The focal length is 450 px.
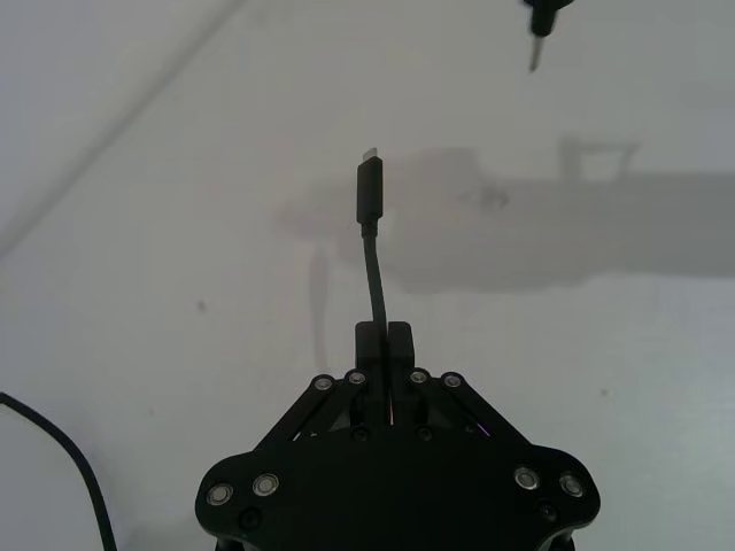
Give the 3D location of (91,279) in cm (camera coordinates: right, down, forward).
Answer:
(-18.4, 0.1, 29.9)

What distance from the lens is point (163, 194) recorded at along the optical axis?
0.325 metres

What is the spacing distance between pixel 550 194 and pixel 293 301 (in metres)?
0.161

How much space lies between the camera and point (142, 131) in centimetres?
36.7

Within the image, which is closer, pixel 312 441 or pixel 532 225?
pixel 312 441

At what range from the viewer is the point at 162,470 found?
0.743ft

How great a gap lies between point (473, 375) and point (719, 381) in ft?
0.344

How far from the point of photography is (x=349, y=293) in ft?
0.849

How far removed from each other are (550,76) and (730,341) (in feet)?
0.651

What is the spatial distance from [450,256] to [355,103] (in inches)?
5.94

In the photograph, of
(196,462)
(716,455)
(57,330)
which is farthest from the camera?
(57,330)

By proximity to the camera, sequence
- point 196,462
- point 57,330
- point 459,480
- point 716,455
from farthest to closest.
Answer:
point 57,330 > point 196,462 > point 716,455 > point 459,480

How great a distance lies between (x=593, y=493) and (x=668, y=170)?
22.2 centimetres

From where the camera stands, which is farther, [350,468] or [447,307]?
[447,307]

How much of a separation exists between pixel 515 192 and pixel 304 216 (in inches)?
5.12

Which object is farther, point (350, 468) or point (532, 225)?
point (532, 225)

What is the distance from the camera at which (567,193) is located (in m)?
0.257

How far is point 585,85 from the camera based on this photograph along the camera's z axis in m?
0.294

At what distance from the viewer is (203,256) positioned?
291 millimetres

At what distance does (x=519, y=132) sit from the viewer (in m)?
0.285

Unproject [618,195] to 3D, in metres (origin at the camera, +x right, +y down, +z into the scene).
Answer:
(0.140, -0.045, 0.250)

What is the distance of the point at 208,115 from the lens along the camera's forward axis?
35.9 cm

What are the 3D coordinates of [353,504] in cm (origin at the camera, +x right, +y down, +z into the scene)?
(-0.3, 4.8, 9.4)
